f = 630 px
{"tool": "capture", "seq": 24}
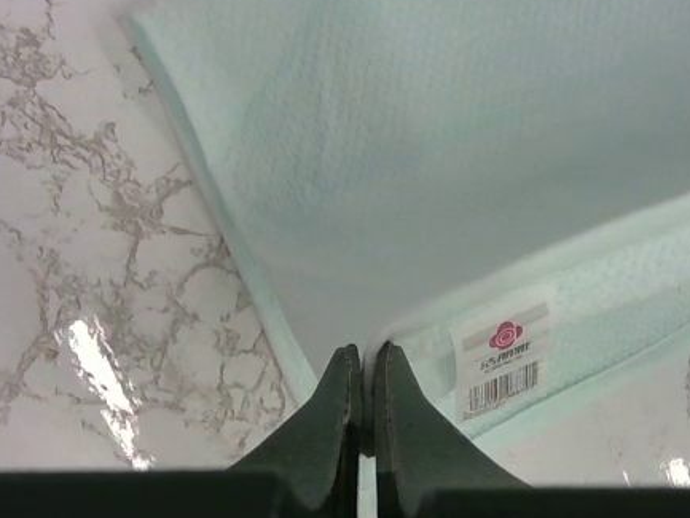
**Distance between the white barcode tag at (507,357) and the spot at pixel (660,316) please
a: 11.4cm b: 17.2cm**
b

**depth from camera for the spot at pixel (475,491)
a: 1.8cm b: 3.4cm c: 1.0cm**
b

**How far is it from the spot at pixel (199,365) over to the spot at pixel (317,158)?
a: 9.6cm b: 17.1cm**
a

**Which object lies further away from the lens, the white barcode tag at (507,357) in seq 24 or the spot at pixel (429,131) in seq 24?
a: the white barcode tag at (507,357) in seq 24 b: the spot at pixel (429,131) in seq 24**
b

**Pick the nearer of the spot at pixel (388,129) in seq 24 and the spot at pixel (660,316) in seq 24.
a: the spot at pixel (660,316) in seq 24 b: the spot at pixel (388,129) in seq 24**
b

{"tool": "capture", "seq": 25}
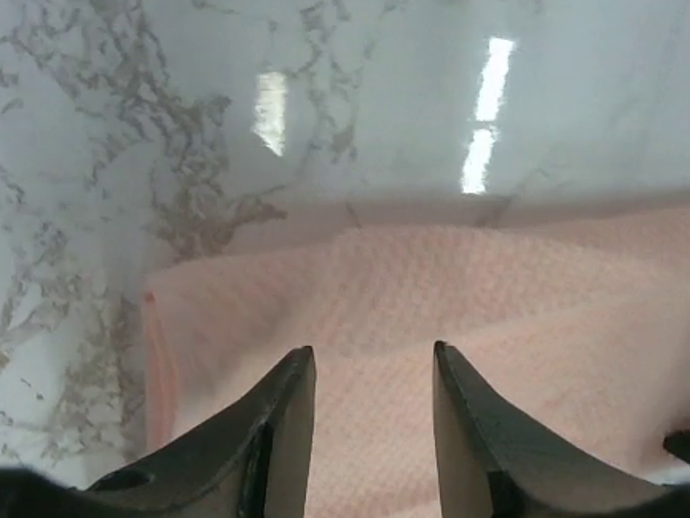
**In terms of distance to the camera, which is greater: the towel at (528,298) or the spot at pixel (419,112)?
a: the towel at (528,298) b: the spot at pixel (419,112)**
a

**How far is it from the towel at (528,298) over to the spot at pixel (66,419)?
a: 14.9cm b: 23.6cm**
a

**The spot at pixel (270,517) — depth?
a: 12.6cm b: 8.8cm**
b

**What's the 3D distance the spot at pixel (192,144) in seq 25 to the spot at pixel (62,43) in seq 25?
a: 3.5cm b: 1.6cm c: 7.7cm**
a

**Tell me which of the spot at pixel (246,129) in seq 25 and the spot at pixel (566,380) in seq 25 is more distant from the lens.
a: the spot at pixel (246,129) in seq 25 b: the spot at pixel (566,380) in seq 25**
b

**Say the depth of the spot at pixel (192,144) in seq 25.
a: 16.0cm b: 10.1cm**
a

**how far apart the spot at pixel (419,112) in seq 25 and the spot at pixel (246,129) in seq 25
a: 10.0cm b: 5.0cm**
b

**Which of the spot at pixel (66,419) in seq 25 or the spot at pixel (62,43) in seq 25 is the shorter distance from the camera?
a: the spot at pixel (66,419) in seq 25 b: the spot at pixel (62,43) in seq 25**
b

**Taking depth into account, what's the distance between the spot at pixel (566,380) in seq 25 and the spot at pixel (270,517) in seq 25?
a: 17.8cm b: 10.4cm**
a

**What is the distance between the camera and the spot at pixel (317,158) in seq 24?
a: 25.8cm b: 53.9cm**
a

